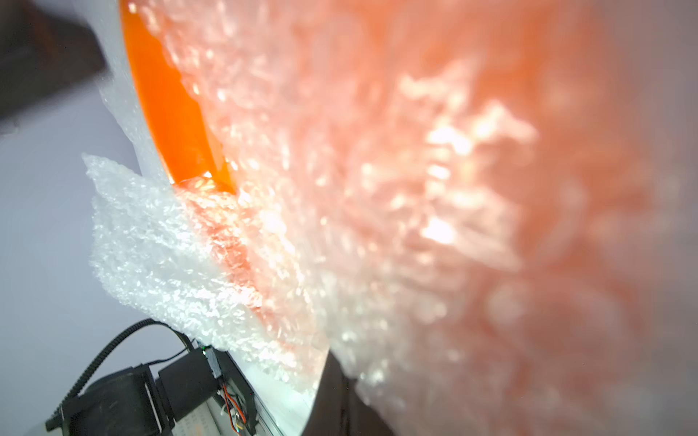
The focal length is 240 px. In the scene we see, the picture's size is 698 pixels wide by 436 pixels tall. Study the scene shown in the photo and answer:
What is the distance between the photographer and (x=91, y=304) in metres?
0.479

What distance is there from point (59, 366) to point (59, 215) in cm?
27.6

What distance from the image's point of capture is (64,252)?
0.438 metres

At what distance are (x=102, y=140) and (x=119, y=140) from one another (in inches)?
0.91

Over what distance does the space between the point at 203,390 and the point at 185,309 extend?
0.255m

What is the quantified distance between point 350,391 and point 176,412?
1.126 feet

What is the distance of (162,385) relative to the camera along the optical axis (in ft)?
0.955

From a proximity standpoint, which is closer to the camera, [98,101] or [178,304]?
[178,304]

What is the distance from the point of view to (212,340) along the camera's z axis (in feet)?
0.438

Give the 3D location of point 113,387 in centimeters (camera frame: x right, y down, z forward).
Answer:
(-24.6, 17.2, 26.0)

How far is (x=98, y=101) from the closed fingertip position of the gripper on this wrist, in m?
0.588

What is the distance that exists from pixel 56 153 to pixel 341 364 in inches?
23.42

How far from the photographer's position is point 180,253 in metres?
0.140

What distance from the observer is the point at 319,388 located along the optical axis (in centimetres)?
7.1

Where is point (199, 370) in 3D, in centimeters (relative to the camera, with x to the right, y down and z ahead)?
(-18.8, 18.8, 31.6)

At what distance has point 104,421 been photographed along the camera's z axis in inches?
9.47

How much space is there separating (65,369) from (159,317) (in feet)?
1.883

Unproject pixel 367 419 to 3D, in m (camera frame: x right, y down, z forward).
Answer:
(0.006, 0.047, 0.060)

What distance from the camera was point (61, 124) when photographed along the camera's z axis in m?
0.403

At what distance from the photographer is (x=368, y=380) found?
6.7 cm

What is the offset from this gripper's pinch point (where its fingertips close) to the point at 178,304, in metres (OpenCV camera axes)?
(-0.096, -0.003, 0.045)
